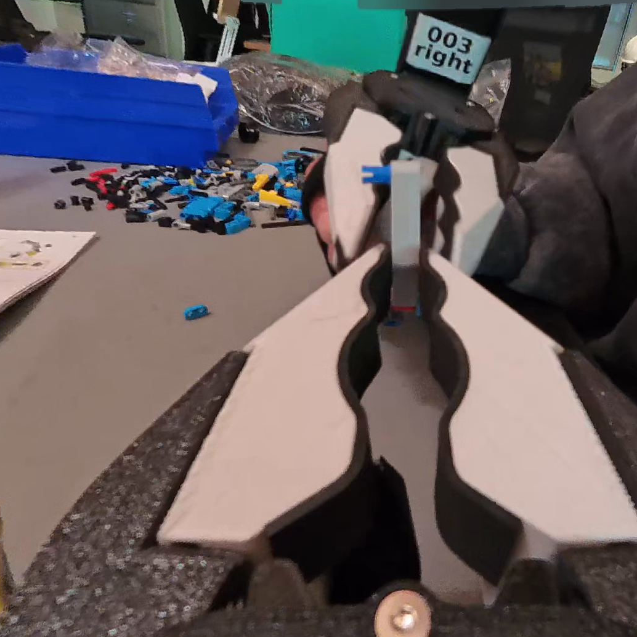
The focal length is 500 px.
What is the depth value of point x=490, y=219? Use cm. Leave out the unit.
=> 19.3
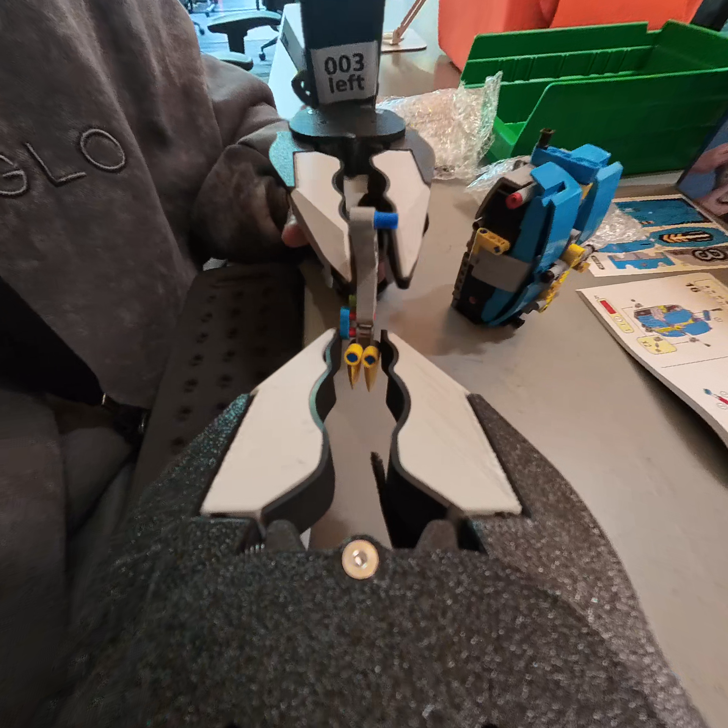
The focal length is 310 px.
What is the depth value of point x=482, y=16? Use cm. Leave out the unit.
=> 50.0
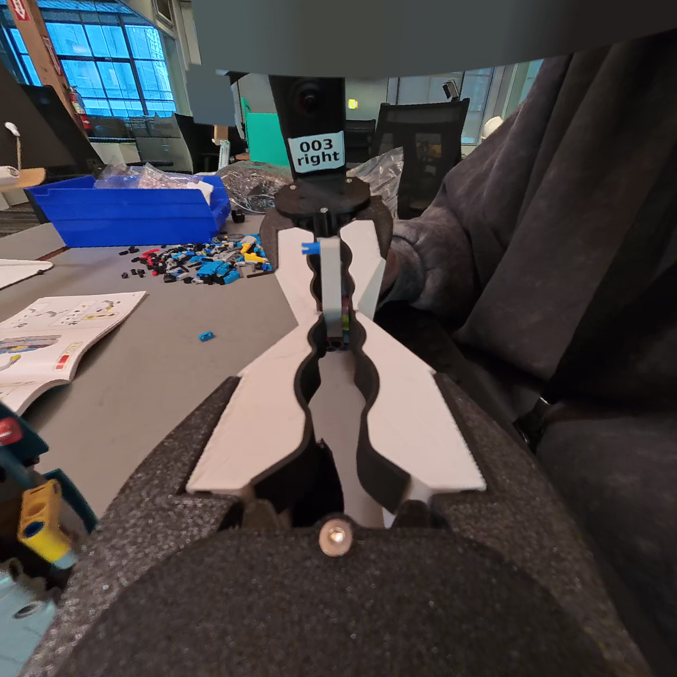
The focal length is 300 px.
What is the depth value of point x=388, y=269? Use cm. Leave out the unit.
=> 29.2
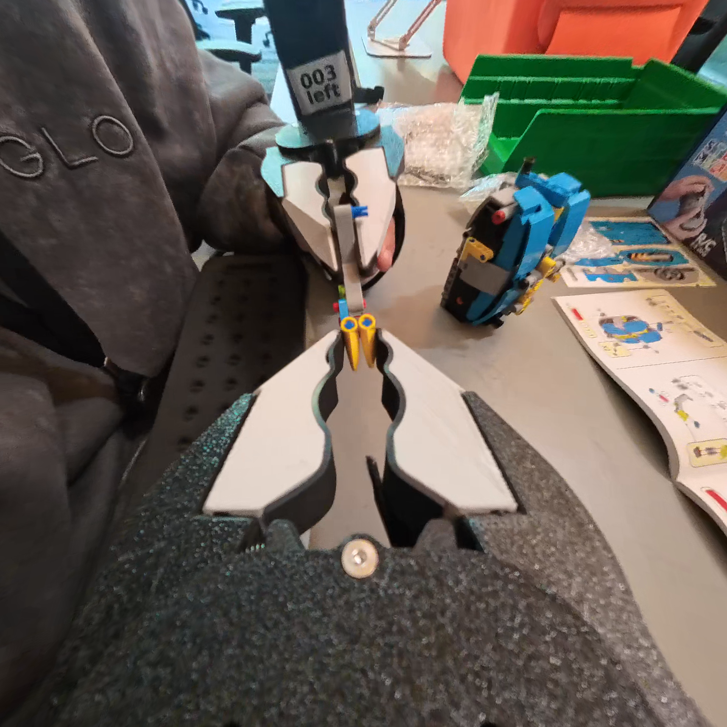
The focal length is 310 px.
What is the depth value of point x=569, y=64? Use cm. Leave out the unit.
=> 45.1
